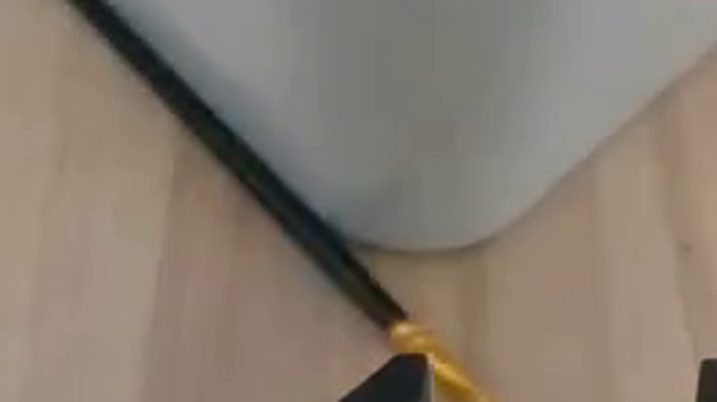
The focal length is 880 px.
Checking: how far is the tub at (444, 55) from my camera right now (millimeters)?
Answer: 93 mm
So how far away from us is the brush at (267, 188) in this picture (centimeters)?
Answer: 15.2 cm
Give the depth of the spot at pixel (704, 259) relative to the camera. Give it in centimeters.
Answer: 14.5 cm
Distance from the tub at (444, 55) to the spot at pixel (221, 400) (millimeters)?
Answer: 72 mm
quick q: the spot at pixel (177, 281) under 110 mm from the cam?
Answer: no
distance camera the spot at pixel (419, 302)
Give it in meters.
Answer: 0.145 m
